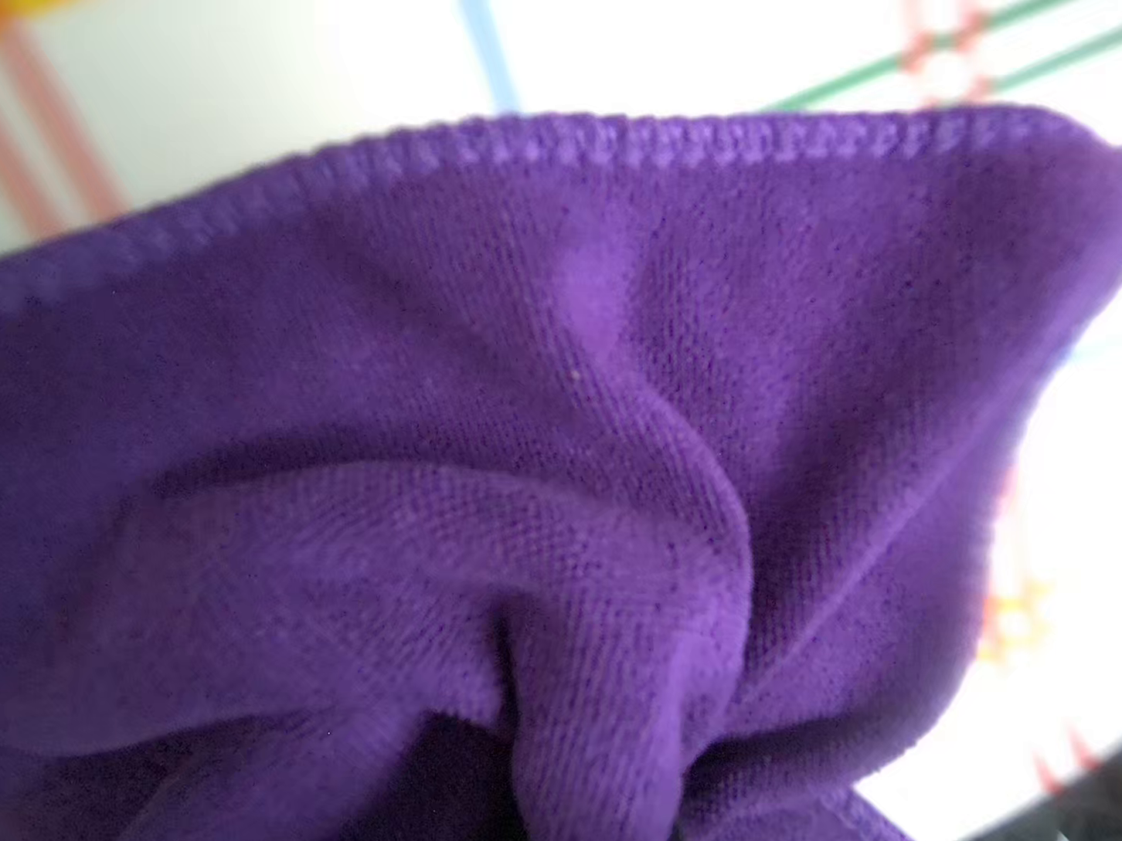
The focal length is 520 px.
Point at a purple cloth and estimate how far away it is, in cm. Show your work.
Location: (511, 402)
Edges: (515, 117), (515, 812)
Span in the image = 812 - 117 = 695 px
Real span ≈ 8.0 cm
Depth = focal length · real span / span in the image = 520 · 8.0 / 695 = 6.0 cm
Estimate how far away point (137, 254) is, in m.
0.06
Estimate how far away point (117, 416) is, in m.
0.06
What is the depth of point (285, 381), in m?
0.06
